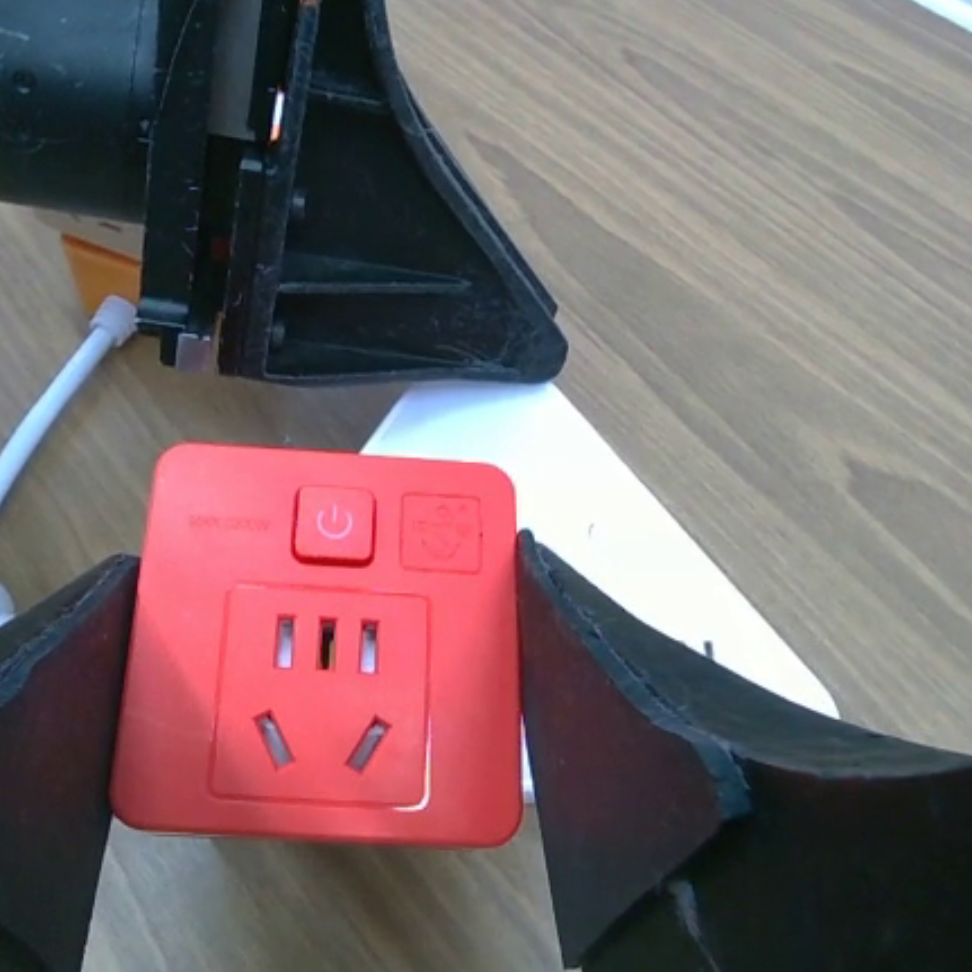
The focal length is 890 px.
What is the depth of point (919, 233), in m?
0.328
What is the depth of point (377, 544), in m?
0.139
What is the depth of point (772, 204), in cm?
33.7
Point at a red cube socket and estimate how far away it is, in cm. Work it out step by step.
Position in the image: (321, 684)
Edge pixels: (314, 840), (333, 455)
Size in pixels = sqrt((333 - 314)^2 + (840 - 455)^2) = 385 px
True size: about 5.7 cm
Depth = focal length * true size / size in pixels = 890 * 5.7 / 385 = 13.2 cm
